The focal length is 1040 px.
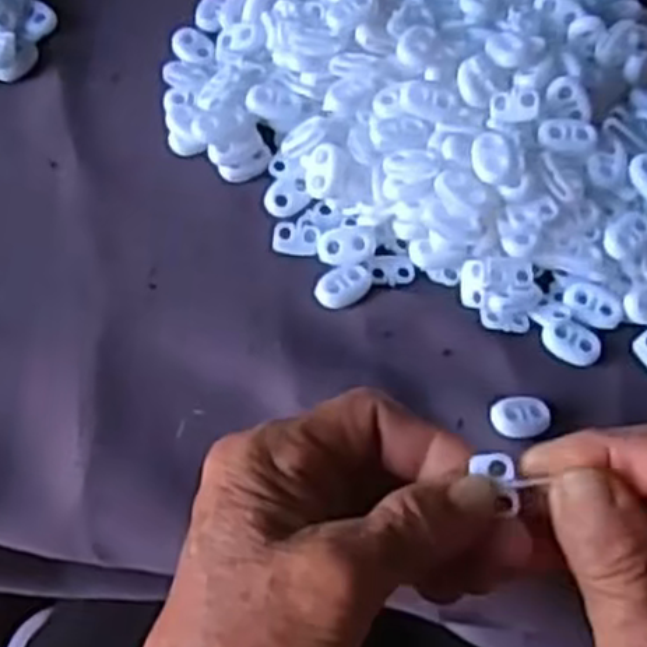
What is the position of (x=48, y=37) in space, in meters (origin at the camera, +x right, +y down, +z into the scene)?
(-0.118, -0.123, 0.437)

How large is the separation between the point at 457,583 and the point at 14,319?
0.637 feet

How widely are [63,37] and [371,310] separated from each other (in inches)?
7.07

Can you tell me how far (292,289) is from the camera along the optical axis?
15.82 inches

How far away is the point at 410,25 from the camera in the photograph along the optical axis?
1.376ft

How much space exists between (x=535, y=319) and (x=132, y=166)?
171mm

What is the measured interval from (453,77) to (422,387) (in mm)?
123

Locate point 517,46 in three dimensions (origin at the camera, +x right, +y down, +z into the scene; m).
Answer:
(0.075, -0.107, 0.407)

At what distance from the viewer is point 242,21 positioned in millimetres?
437

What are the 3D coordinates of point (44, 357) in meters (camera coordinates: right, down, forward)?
(-0.104, 0.013, 0.382)

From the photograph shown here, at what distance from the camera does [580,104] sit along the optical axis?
0.409 metres

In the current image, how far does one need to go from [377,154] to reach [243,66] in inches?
2.83

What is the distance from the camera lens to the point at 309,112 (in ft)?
1.380

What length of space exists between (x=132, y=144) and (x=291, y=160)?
2.62 inches

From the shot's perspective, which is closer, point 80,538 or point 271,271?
point 80,538

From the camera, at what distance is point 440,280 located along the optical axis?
41.1cm

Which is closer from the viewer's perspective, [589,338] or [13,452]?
[13,452]

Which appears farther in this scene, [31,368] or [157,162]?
[157,162]

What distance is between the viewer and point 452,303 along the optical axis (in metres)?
0.409

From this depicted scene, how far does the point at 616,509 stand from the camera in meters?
0.280

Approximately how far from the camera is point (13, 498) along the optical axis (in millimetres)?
361
